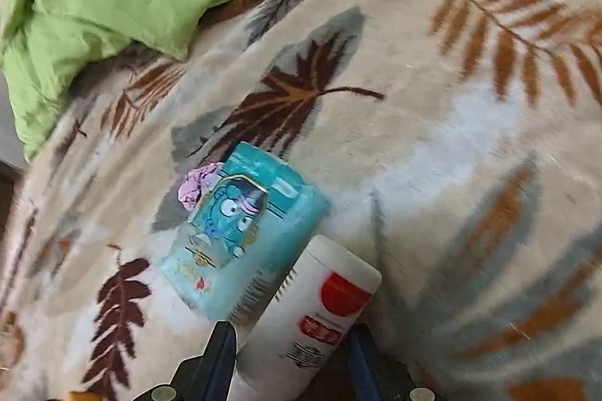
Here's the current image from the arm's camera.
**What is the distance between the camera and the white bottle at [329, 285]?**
10.5 cm from the camera.

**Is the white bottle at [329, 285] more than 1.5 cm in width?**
Yep

